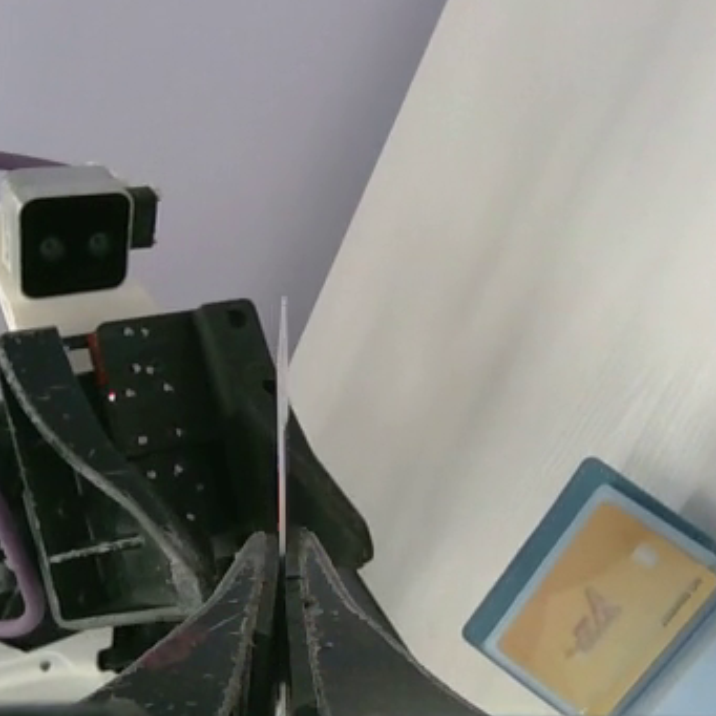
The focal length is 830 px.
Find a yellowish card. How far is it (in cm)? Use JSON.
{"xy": [622, 588], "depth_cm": 33.4}
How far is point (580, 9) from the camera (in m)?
0.500
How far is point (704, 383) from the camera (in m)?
0.359
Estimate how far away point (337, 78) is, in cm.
70.7
